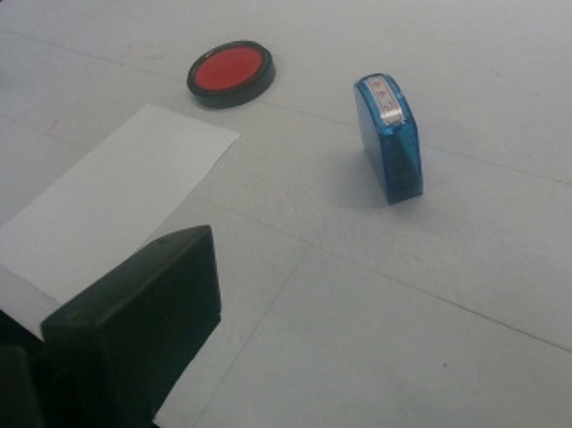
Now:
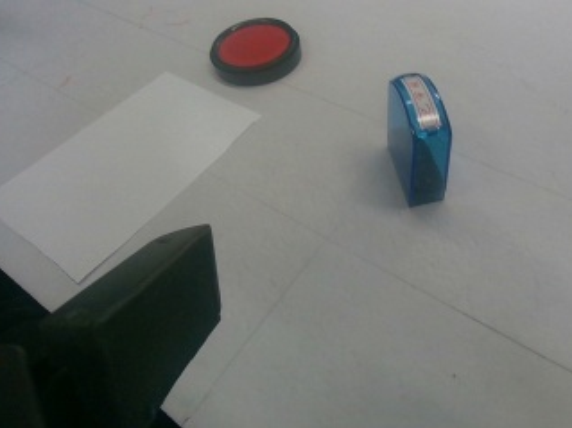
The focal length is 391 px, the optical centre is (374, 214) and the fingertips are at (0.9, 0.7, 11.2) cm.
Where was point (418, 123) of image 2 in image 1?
[382, 120]
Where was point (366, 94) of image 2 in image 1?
[340, 101]
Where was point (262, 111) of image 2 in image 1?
[241, 130]
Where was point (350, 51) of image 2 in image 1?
[322, 62]
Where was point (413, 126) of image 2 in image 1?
[377, 124]
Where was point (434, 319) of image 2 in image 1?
[422, 311]
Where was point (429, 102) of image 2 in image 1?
[391, 99]
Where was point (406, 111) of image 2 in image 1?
[370, 111]
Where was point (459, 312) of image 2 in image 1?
[446, 302]
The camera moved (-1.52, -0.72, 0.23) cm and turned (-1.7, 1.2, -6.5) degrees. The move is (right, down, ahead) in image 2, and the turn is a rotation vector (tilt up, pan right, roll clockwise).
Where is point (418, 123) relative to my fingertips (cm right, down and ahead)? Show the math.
In image 1: (382, 120)
Lens distortion: small
With the camera's turn undone = (382, 120) rotated by (1.7, -1.2, 6.5) degrees = (385, 109)
Disparity in x = 385 − 418 = -33 px
Pixels from centre = 385 − 374 = 11 px
Depth = (focal length × move right − pixels from centre × move ahead) / disparity = (391 × (-1.52) − 11 × 0.23) / (-33) = (-594.32 − 2.53) / (-33) = -596.85 / (-33) = 18.1 cm
Right of the camera = (x − centre x) × depth / focal length = (418 − 374) × 18.1 / 391 = 2.0 cm
Down from the camera = (y − centre y) × depth / focal length = (123 − 214) × 18.1 / 391 = -4.2 cm
From the fingertips = (right, down, depth) − fingertips = (2.0, -4.2, 18.1) − (0.9, 0.7, 11.2) = (1.1, -4.9, 6.9) cm
Is that point where the fingertips would close? no
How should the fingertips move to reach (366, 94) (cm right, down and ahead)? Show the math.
In image 1: (340, 101)
Lens distortion: small
With the camera's turn undone = (340, 101) rotated by (1.7, -1.2, 6.5) degrees = (345, 84)
Disparity in x = 345 − 366 = -21 px
Pixels from centre = 345 − 374 = -29 px
Depth = (focal length × move right − pixels from centre × move ahead) / disparity = (391 × (-1.52) − (-29) × 0.23) / (-21) = (-594.32 − (-6.67)) / (-21) = -587.65 / (-21) = 28.0 cm
Right of the camera = (x − centre x) × depth / focal length = (366 − 374) × 28.0 / 391 = -0.6 cm
Down from the camera = (y − centre y) × depth / focal length = (94 − 214) × 28.0 / 391 = -8.6 cm
From the fingertips = (right, down, depth) − fingertips = (-0.6, -8.6, 28.0) − (0.9, 0.7, 11.2) = (-1.5, -9.3, 16.8) cm
Is that point where the fingertips would close? no
